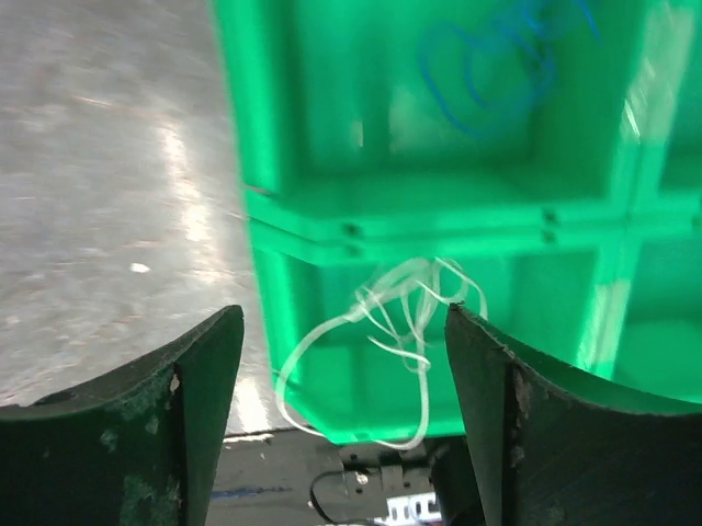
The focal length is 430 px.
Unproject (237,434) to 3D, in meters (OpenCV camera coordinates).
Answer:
(-0.088, 0.135, 0.337)

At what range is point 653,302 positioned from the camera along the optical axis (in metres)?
0.302

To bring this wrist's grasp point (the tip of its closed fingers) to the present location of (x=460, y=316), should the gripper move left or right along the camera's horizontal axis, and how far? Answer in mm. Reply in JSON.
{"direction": "right", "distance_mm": 37}

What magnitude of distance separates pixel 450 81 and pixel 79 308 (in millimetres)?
275

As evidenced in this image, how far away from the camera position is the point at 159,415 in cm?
8.5

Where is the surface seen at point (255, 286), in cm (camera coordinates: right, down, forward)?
(-6.2, 1.5, 28.5)

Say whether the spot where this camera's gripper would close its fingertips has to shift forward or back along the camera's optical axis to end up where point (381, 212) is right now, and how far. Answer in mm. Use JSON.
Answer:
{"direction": "forward", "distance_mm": 41}

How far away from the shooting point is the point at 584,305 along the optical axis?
0.211 m

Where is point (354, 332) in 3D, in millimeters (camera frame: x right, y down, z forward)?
(4, 47, 292)

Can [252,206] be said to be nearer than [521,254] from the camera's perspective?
Yes

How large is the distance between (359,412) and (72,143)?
8.84 inches

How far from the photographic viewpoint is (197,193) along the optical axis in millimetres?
257

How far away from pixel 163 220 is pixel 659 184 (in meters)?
0.267

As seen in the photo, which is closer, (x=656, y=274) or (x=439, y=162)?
(x=439, y=162)

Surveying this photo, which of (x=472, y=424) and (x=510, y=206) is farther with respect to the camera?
(x=510, y=206)

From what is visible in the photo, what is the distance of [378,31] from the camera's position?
22.5cm

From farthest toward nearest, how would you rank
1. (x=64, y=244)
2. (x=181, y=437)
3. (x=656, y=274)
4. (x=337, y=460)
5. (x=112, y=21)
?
(x=337, y=460) → (x=656, y=274) → (x=64, y=244) → (x=112, y=21) → (x=181, y=437)

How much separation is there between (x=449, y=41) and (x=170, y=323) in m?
0.247

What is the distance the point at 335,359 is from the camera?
0.279 meters

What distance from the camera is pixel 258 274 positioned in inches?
9.53

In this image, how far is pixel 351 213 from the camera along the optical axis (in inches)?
7.52

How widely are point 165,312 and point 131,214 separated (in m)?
0.070

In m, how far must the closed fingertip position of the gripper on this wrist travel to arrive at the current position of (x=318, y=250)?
0.050

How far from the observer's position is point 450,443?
330 mm

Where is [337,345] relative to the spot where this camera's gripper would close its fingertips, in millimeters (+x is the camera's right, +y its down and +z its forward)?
(-6, 37, 140)

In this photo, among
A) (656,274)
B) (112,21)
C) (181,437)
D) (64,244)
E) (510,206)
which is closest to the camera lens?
(181,437)

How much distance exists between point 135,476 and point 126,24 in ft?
0.755
